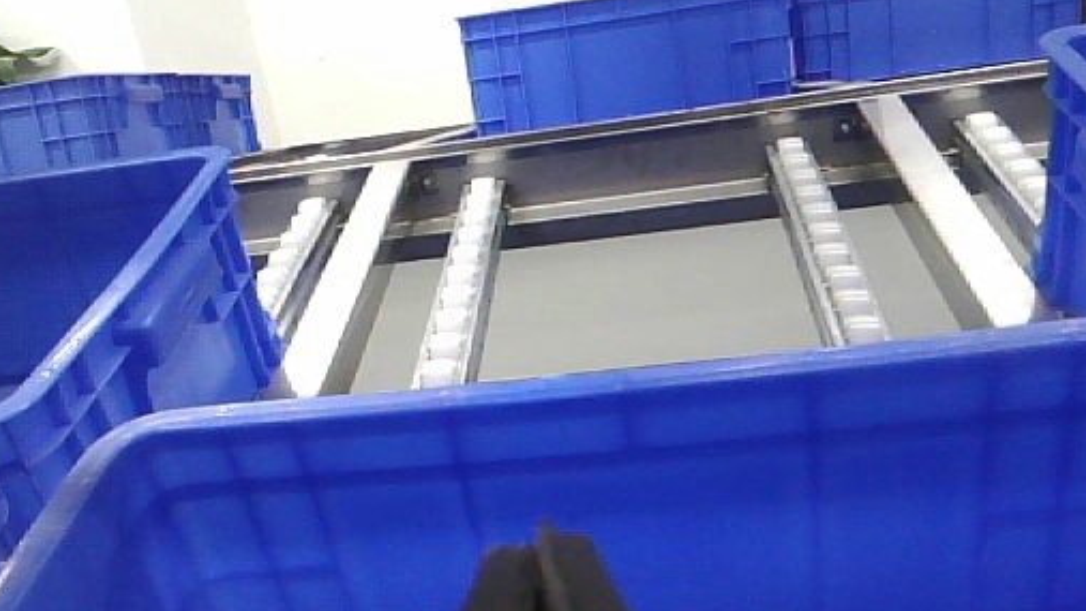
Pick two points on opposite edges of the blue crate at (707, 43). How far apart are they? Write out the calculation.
Real size ≈ 42.2 cm
Edges: (470, 79), (787, 30)
Size in the image = √((787 − 470)² + (79 − 30)²) = 321 px
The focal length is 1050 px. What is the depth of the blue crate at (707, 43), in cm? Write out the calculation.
Distance = focal length × real size ÷ size in the image = 1050 × 42.2 ÷ 321 = 138.0 cm
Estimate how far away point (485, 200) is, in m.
1.025
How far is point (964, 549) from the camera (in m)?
0.433
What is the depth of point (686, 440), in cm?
41.2
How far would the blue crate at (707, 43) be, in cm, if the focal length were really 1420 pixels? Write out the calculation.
Distance = focal length × real size ÷ size in the image = 1420 × 42.2 ÷ 321 = 186.7 cm
